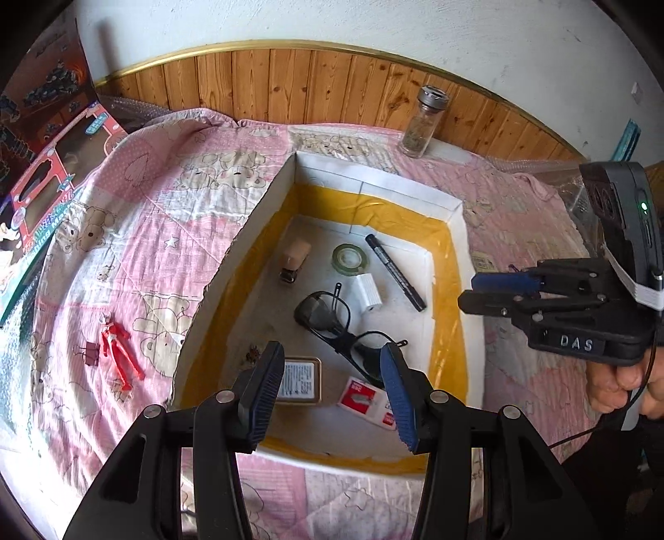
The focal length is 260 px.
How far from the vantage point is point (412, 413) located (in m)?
0.072

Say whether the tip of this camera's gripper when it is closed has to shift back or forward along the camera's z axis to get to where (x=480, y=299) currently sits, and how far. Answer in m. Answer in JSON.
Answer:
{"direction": "forward", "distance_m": 0.028}

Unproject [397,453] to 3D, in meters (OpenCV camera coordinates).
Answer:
(0.073, 0.191, 0.230)

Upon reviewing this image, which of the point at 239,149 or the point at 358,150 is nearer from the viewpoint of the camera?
the point at 239,149

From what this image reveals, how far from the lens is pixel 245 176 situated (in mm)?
425

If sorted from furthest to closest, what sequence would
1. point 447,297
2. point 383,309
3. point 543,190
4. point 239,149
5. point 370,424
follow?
1. point 543,190
2. point 239,149
3. point 383,309
4. point 447,297
5. point 370,424

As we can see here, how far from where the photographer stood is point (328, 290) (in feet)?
1.070

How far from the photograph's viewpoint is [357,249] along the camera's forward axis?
358 mm

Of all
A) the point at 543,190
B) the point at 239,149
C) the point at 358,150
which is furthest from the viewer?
the point at 543,190

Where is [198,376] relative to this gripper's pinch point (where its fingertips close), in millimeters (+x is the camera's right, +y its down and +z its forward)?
(-110, 44, 50)

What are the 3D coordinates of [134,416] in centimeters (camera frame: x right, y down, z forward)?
(-21.8, 14.9, 18.8)

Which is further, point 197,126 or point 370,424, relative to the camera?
point 197,126

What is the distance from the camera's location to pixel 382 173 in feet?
0.931

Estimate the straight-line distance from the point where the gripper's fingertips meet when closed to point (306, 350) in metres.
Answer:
0.161

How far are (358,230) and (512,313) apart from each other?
0.877 feet

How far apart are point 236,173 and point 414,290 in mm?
373

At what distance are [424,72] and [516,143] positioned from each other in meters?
0.387

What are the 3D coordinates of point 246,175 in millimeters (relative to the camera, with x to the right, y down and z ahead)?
(-158, -194, 425)

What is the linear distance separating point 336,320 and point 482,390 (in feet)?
0.601

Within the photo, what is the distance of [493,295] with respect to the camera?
0.499 feet

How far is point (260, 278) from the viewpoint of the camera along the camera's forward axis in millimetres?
298

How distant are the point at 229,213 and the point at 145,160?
241mm

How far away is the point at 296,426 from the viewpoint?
236mm

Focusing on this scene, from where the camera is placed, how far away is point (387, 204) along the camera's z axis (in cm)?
32.0

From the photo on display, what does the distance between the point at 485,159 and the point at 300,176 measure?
642 millimetres

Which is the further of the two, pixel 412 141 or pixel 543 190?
pixel 543 190

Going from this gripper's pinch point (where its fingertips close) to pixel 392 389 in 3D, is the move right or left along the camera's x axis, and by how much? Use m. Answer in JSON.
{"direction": "right", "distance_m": 0.025}
